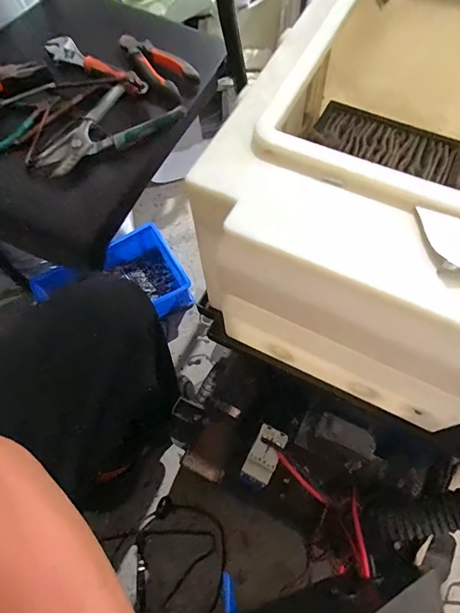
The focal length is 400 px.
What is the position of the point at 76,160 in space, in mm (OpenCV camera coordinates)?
(-189, -179, 488)

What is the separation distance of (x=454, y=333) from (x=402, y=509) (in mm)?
338

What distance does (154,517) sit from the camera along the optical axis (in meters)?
0.711

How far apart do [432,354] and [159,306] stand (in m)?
0.654

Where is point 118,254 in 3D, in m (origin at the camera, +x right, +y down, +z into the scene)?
(-0.255, -0.118, 0.905)

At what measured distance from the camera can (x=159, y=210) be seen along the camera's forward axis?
1024 mm

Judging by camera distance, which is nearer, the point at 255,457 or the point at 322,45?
the point at 322,45

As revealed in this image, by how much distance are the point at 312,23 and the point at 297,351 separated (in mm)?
290

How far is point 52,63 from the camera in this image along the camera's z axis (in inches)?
23.26

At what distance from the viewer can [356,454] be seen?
0.506 meters

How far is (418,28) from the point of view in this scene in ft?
1.409

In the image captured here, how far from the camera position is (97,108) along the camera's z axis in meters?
0.507

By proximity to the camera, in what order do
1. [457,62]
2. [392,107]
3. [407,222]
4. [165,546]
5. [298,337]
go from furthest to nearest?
[165,546], [392,107], [457,62], [298,337], [407,222]

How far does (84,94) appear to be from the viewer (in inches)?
21.75

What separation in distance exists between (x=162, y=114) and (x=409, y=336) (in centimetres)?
42.5

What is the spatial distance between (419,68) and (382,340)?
0.374m

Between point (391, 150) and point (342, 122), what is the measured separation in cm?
7.5

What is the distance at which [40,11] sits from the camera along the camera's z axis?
2.291 feet

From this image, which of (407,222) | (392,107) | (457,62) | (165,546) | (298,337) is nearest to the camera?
(407,222)

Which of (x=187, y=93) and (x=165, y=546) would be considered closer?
(x=187, y=93)

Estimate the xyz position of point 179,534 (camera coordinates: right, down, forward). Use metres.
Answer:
(-0.090, 0.407, 0.707)

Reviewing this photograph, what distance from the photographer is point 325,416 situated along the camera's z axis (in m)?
0.518

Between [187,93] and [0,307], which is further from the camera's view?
[0,307]
